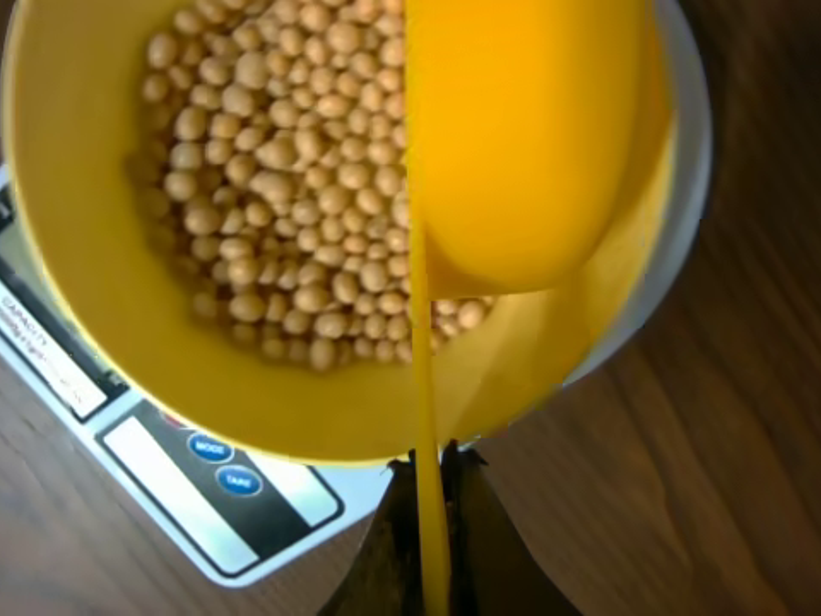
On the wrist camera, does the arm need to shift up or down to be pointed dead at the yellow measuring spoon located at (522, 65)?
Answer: Up.
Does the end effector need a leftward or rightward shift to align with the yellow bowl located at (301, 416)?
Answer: Left.
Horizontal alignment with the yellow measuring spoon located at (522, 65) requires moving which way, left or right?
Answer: Right.
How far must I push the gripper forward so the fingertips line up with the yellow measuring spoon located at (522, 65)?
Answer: About 27 millimetres.
